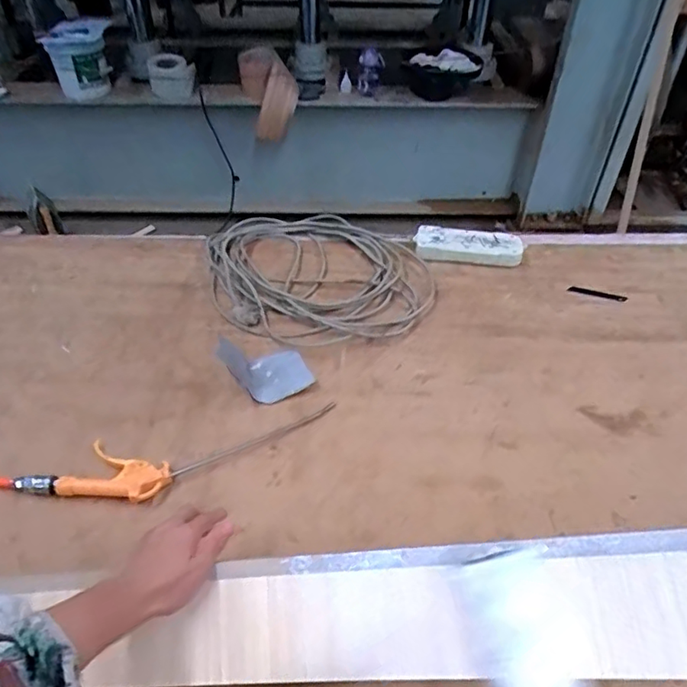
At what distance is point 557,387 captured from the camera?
2.716 ft

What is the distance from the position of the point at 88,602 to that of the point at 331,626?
203 mm

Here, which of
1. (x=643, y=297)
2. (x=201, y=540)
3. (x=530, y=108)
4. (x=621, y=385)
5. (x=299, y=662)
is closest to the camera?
(x=299, y=662)

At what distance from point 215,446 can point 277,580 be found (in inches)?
10.98

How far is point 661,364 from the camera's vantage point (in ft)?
2.84

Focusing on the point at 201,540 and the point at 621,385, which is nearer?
the point at 201,540

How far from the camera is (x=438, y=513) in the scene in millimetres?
681

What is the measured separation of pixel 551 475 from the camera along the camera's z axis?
71.5 cm

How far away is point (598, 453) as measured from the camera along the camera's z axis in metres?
0.74

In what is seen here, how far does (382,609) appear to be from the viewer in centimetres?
46.7

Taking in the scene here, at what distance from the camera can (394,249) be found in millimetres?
1065

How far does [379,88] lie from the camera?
2196mm

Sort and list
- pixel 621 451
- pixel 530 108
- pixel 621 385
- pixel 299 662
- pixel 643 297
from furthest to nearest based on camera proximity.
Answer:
1. pixel 530 108
2. pixel 643 297
3. pixel 621 385
4. pixel 621 451
5. pixel 299 662

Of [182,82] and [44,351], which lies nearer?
[44,351]

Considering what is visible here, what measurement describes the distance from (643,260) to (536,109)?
139.2 cm

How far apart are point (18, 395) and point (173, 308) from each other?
26.9cm

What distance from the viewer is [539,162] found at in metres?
2.23

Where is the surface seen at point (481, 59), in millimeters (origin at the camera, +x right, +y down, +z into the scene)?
(520, -1074, 2095)

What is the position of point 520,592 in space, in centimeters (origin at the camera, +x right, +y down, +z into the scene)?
(14.0, 19.7, 43.9)

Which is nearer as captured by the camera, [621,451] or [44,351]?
[621,451]

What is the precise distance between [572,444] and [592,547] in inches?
13.16

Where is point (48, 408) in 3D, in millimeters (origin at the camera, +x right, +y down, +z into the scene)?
(-427, 93, 802)

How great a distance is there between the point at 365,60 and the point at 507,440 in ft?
5.82
